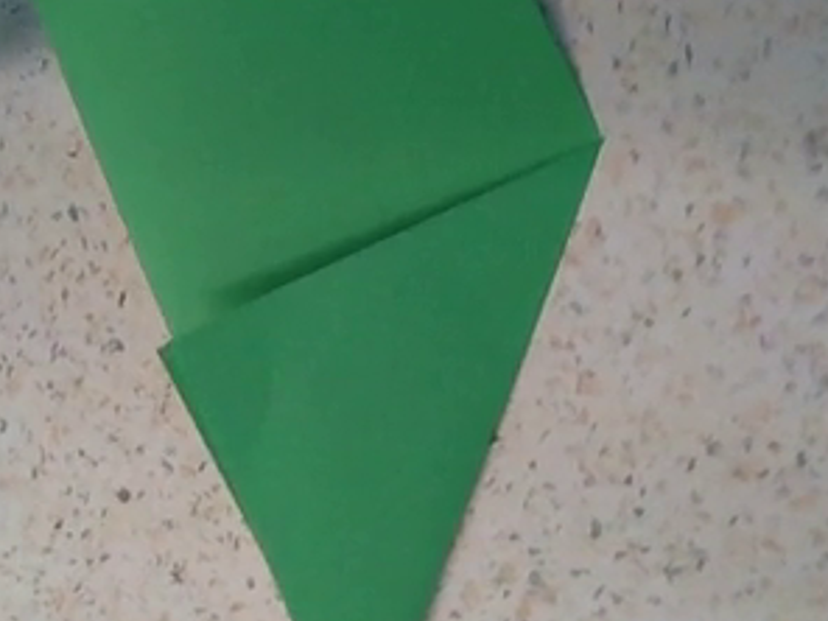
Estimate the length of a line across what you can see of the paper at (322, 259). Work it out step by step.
Real span: about 9.8 cm
Opposite edges: (171, 332), (598, 128)
Span in the image = sqrt((598 - 171)^2 + (332 - 128)^2) = 473 px
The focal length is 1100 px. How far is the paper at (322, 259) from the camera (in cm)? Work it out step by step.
Depth = focal length * real span / span in the image = 1100 * 9.8 / 473 = 22.8 cm
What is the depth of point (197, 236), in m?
0.23
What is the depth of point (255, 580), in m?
0.24
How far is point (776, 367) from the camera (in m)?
0.19
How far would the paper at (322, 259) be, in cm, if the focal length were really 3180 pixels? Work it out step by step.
Depth = focal length * real span / span in the image = 3180 * 9.8 / 473 = 65.9 cm
